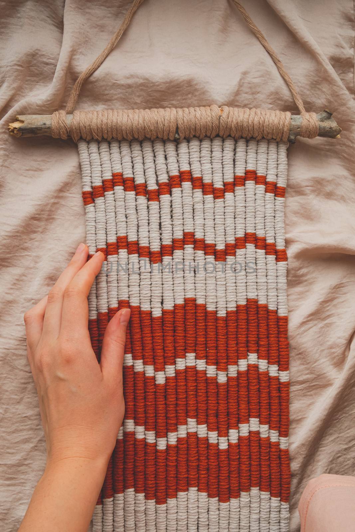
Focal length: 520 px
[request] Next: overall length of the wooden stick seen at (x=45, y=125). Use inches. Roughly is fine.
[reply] 11 inches end to end.
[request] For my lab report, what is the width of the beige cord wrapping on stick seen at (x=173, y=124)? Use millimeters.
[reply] I'd say 25 millimeters.
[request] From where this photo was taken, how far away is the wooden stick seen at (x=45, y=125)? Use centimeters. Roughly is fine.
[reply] Close to 43 centimeters.
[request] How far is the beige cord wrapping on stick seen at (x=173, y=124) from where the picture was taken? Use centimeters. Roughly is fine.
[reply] The beige cord wrapping on stick seen at (x=173, y=124) sits about 43 centimeters away.
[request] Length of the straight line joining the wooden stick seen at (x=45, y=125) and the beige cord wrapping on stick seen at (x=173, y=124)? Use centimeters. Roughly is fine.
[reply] They're about 11 centimeters apart.
